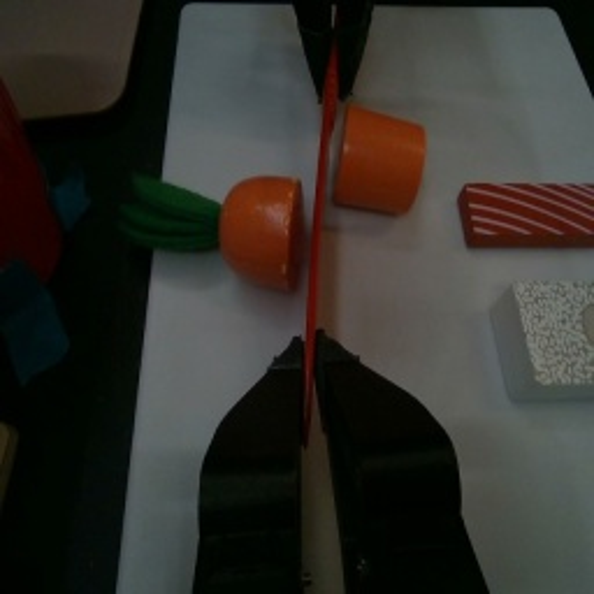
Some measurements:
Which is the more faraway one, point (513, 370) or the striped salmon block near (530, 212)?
striped salmon block near (530, 212)
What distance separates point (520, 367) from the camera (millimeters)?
156
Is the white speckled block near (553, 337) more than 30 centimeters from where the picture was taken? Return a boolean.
false
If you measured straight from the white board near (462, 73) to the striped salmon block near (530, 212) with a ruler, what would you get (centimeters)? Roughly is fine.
10
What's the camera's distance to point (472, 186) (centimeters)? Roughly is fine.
19
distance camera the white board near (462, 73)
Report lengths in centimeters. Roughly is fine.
24
